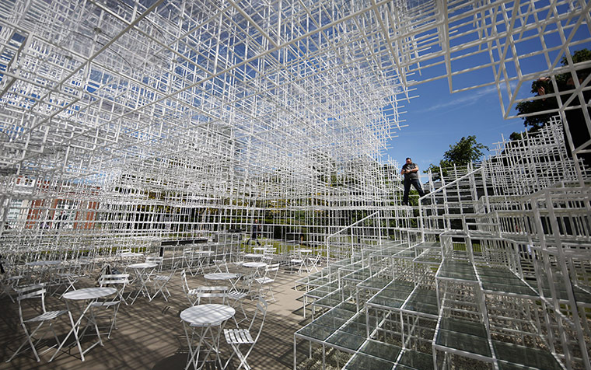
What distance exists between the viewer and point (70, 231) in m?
9.77

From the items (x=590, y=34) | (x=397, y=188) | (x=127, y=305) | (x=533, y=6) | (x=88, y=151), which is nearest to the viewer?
(x=590, y=34)

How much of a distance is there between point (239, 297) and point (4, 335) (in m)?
4.54

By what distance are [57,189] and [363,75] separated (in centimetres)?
1150

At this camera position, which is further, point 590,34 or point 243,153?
point 243,153

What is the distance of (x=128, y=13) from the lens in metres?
4.01

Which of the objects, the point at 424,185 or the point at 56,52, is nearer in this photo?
the point at 56,52

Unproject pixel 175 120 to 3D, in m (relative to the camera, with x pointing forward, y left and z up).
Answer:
(6.93, 3.67, 1.96)

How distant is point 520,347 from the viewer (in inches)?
101

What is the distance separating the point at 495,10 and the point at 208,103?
23.5 ft

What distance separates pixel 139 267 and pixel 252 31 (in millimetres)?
7108

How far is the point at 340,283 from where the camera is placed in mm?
5699

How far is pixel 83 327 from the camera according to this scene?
4840 mm

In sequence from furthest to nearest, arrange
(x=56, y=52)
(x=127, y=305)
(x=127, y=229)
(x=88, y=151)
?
(x=127, y=229), (x=88, y=151), (x=127, y=305), (x=56, y=52)

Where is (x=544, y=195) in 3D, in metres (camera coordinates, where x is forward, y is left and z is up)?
(2.00, -2.20, -0.09)

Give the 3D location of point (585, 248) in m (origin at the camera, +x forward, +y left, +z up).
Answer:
(3.50, -4.47, -0.98)

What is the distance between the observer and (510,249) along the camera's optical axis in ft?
13.3

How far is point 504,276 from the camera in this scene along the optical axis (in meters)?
3.33

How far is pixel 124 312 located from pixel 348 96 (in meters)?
8.12

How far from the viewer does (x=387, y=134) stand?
10172mm

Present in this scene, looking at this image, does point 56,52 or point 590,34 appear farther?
point 56,52

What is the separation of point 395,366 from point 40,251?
497 inches

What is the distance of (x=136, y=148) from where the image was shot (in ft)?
28.6
